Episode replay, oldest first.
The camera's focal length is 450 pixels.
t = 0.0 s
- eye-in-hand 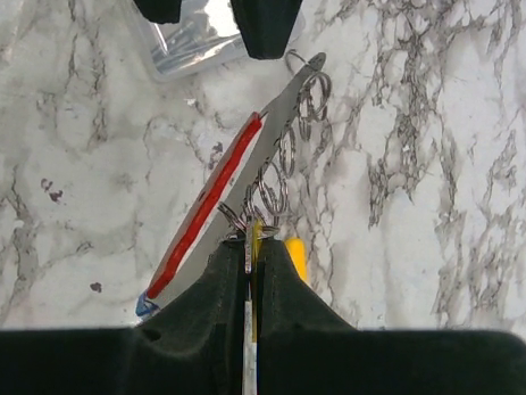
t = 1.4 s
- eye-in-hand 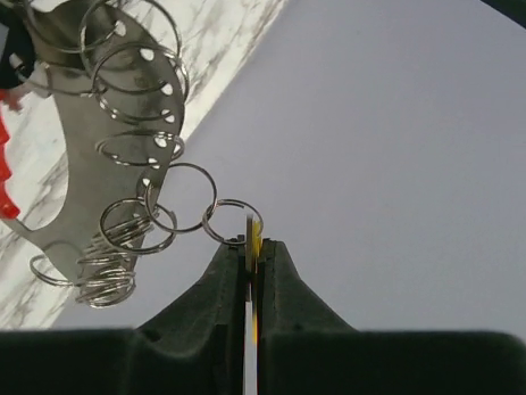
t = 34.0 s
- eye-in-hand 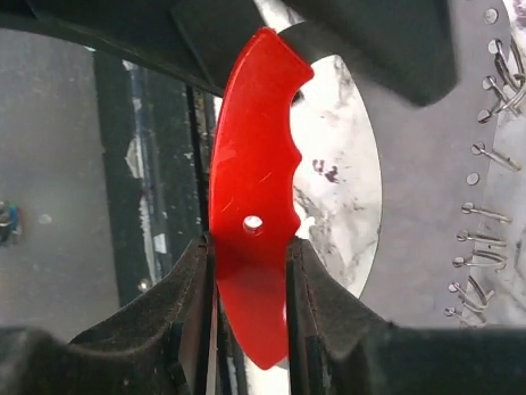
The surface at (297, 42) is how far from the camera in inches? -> 4.9
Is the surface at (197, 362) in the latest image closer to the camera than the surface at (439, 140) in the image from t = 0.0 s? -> yes
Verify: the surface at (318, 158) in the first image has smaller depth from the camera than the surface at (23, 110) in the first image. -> no
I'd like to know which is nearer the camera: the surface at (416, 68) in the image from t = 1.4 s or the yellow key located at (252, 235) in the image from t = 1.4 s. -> yellow key located at (252, 235) in the image from t = 1.4 s
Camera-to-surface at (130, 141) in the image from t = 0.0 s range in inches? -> 14.5
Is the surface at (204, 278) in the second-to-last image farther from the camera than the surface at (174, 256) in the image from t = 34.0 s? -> no
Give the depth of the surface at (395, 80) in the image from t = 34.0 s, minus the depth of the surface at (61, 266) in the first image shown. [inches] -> -10.2
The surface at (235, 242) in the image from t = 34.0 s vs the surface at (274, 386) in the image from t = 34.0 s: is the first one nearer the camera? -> yes
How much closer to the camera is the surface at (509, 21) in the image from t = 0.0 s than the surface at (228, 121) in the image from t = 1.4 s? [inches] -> 8.0
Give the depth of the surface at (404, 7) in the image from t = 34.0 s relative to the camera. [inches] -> 3.5
